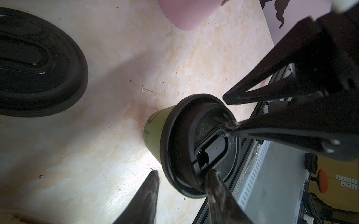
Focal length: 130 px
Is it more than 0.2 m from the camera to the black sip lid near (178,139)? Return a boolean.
False
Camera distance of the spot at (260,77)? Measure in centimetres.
10.4 cm
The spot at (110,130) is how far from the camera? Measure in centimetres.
17.0 cm
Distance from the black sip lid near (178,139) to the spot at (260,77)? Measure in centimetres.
8.2 cm
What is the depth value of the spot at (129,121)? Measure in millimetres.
184 mm
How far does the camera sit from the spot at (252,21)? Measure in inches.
15.9 in
